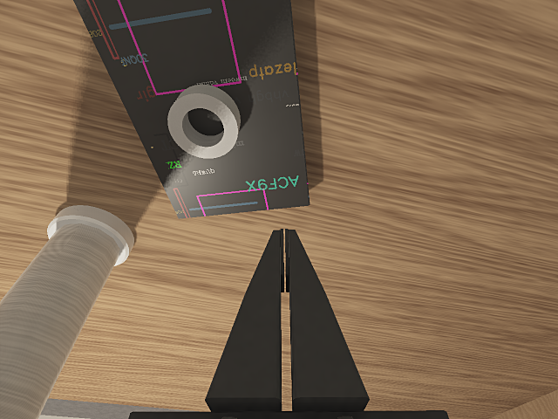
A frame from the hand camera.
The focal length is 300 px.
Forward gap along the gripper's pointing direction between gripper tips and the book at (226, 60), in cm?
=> Estimated 12.2 cm.
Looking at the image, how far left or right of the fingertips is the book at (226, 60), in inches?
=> Looks like 1.6 in to the left.
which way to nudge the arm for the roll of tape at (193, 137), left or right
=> Going by the photo, left.
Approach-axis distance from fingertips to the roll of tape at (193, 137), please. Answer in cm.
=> Approximately 11.0 cm.
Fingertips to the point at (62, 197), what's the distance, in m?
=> I estimate 0.299 m.
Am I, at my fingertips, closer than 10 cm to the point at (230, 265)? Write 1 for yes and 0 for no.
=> 0
